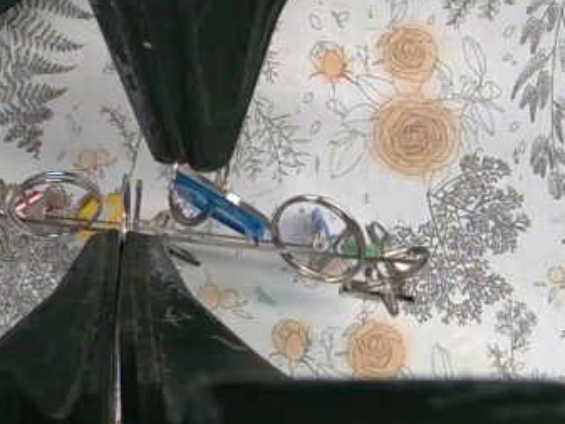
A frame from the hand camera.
point (461,297) depth = 365 mm
depth at point (59,143) = 367 mm
estimated depth of point (243,255) = 364 mm
distance from camera to point (205,284) = 363 mm
depth to point (453,103) = 372 mm
